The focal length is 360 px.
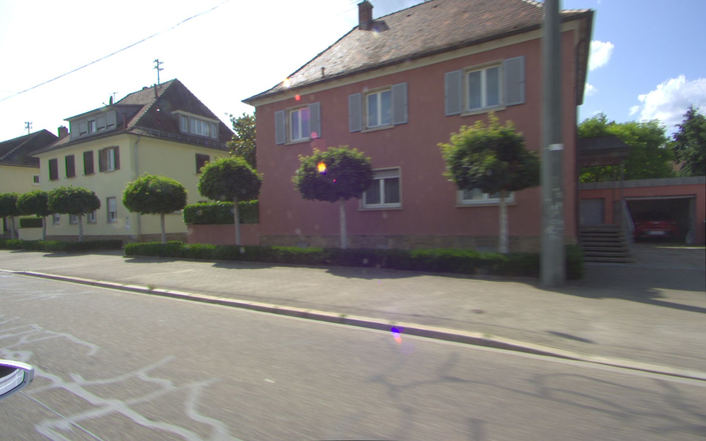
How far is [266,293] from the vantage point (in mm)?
7599

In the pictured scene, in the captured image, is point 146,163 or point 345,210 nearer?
point 345,210

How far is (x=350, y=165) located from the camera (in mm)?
10941

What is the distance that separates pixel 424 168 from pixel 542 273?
19.5 ft

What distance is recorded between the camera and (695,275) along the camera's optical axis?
8.78m

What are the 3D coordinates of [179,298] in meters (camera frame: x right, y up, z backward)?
(-3.73, -1.46, -7.73)

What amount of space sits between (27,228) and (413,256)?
34816mm

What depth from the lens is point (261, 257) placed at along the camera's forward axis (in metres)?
12.0

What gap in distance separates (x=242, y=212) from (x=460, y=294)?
12.6 meters

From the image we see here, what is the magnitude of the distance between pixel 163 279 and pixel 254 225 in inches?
298

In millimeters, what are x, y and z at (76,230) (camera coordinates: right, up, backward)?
(-19688, -201, -25628)

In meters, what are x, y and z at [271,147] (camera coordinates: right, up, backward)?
(-3.72, 3.46, -16.31)

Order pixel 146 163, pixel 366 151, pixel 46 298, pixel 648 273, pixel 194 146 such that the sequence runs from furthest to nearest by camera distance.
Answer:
pixel 194 146 → pixel 146 163 → pixel 366 151 → pixel 648 273 → pixel 46 298

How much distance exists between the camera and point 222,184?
13.1m

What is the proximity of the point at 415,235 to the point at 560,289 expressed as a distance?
19.6 feet

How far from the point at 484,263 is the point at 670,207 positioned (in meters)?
19.0

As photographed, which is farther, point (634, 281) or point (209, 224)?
point (209, 224)

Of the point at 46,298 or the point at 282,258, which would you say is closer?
the point at 46,298

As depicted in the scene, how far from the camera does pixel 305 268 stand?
10795 mm

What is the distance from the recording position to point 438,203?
12481 millimetres

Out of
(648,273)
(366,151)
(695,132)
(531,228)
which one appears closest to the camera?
(648,273)

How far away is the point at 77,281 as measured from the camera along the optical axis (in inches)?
401

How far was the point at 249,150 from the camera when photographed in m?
19.0
